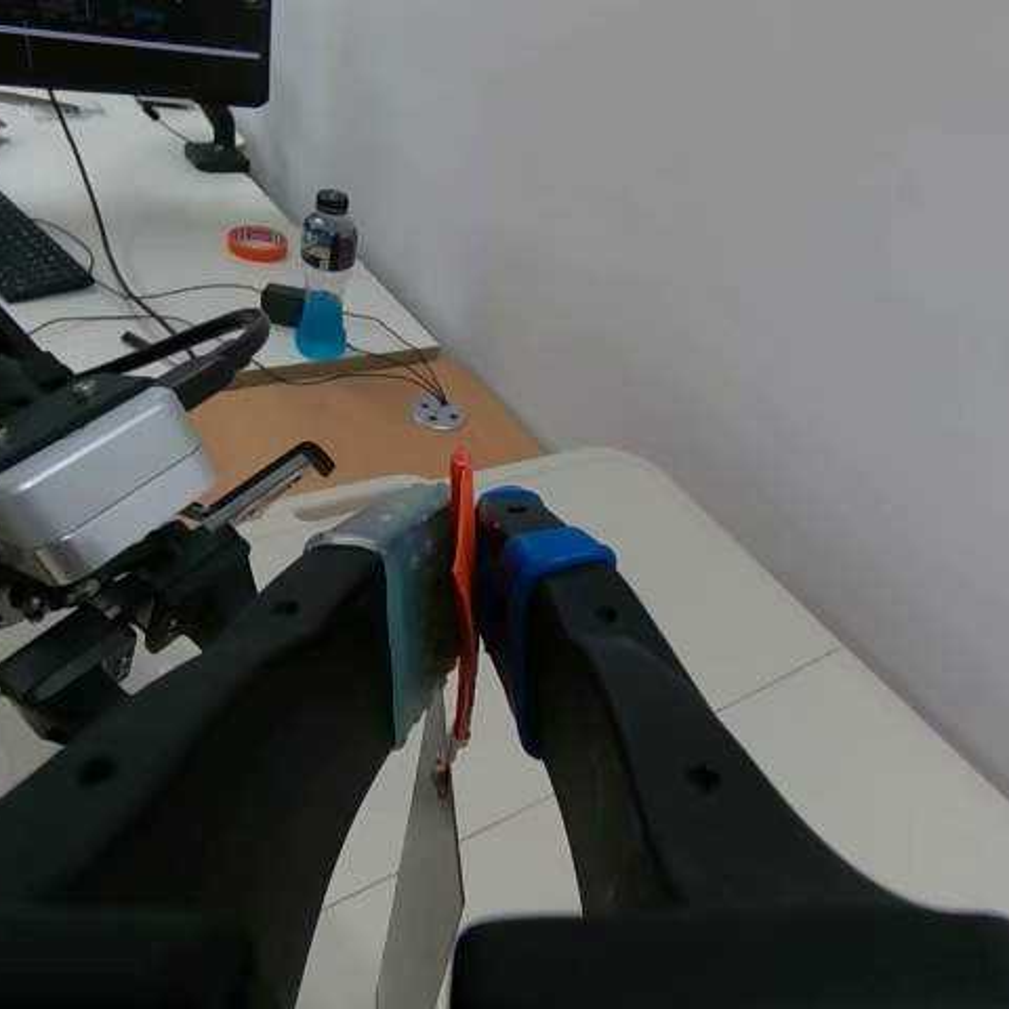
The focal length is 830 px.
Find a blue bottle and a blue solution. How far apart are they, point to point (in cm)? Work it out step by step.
Blue bottle: at (331, 232), depth ≈ 100.8 cm
Blue solution: at (320, 335), depth ≈ 111.0 cm
Difference in the image plane ≈ 11.4 cm
Depth difference = 111.0 - 100.8 = 10.2 cm
Distance = √(difference in the image plane² + depth difference²) = √(11.4² + 10.2²) = 15.3 cm
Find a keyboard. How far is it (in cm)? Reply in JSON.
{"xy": [13, 251], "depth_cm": 110.7}
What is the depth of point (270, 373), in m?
1.07
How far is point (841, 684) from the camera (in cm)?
59.8
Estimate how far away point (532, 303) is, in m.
1.04
